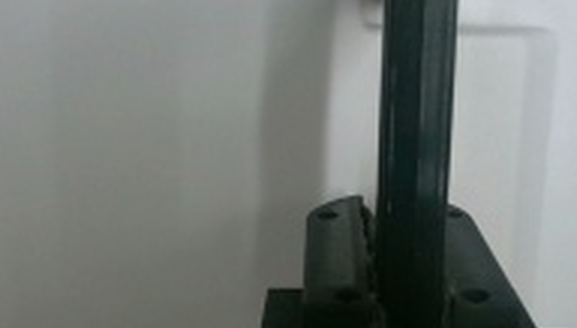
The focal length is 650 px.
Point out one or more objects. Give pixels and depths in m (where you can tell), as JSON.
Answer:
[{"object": "white lid", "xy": [91, 142], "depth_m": 0.172}, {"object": "handle", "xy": [416, 97]}]

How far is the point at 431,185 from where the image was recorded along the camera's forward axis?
0.078 metres

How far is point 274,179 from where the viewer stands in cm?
17.3

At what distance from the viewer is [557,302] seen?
17.8 centimetres

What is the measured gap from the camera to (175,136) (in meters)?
0.172

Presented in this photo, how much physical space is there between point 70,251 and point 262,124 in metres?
0.061

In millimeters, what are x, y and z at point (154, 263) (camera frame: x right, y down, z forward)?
(-36, 27, 176)

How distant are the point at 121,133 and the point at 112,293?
43 mm

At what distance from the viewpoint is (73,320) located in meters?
0.178

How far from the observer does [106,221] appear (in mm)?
174

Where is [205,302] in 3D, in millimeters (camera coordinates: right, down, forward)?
(-22, 38, 177)

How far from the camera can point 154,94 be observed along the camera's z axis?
0.559 feet

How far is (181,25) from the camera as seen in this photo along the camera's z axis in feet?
0.553

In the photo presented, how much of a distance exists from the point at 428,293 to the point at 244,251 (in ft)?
0.330
